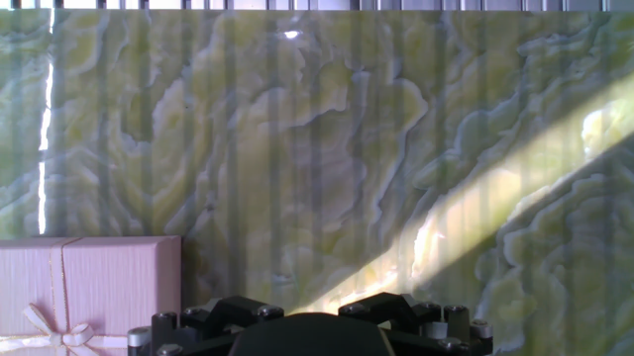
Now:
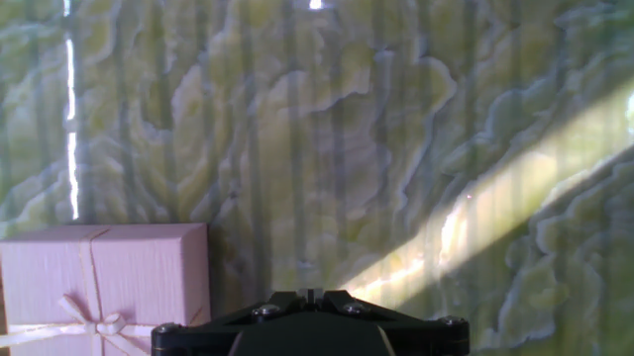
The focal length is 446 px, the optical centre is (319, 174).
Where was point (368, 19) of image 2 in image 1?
[345, 41]
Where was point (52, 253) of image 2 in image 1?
[22, 259]
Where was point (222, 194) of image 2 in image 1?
[198, 206]
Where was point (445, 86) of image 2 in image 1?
[417, 106]
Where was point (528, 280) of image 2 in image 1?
[498, 293]
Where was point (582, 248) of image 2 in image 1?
[547, 261]
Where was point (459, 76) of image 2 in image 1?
[430, 97]
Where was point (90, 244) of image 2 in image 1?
[62, 250]
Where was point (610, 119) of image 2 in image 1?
[568, 139]
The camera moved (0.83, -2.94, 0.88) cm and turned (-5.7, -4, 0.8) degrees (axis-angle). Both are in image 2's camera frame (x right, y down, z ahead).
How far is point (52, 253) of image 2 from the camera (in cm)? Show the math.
Same point in image 1: (22, 259)
Lens distortion: small
Without the rotation = (22, 259) rotated by (5.7, 4, -0.8) degrees = (70, 215)
Disparity in y = 215 - 253 = -38 px
Pixels from centre = 215 - 174 = 41 px
Depth = (focal length * move down - pixels from centre * move ahead) / disparity = (446 * (-2.94) - 41 * 0.88) / (-38) = (-1311.24 - 36.08) / (-38) = -1347.32 / (-38) = 35.5 cm
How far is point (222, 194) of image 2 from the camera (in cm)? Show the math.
Same point in image 1: (198, 206)
Lens distortion: small
Without the rotation = (198, 206) rotated by (5.7, 4, -0.8) degrees = (231, 163)
Disparity in y = 163 - 194 = -31 px
Pixels from centre = 163 - 174 = -11 px
Depth = (focal length * move down - pixels from centre * move ahead) / disparity = (446 * (-2.94) - (-11) * 0.88) / (-31) = (-1311.24 - (-9.68)) / (-31) = -1301.56 / (-31) = 42.0 cm
